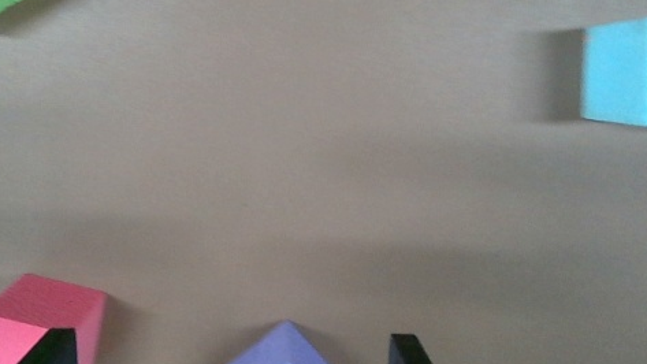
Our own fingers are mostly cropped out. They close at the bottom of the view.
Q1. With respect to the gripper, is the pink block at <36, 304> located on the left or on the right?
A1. left

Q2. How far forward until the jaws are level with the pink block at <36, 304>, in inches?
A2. 6.8

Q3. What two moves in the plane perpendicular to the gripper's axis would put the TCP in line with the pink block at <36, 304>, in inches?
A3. left 5.5 / down 1.9

